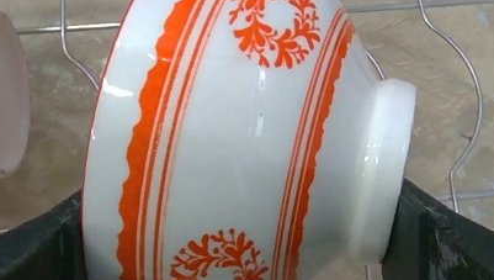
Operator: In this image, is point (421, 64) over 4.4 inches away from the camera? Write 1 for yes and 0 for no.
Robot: 1
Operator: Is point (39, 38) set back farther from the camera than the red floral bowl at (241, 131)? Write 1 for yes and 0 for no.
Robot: 1
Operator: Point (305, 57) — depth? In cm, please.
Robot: 10.7 centimetres
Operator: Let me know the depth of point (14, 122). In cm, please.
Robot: 18.2 centimetres
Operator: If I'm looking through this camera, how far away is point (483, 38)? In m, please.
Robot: 0.275 metres
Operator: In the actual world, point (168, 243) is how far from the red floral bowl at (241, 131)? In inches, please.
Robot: 1.0 inches
